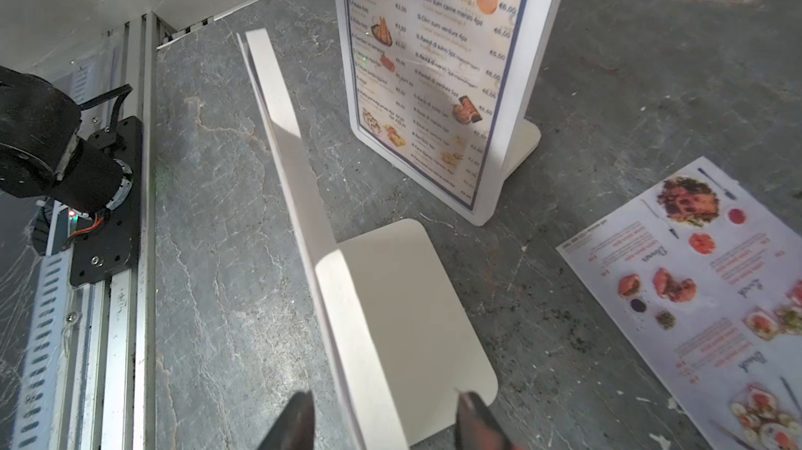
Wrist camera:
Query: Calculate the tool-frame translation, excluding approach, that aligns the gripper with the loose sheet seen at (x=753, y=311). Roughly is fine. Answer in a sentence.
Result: Move the gripper 24 cm right and 9 cm down.
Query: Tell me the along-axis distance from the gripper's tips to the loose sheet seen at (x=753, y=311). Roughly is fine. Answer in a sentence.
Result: I'd say 13 cm.
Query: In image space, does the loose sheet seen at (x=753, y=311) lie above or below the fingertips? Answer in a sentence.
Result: In the frame, the loose sheet seen at (x=753, y=311) is above the fingertips.
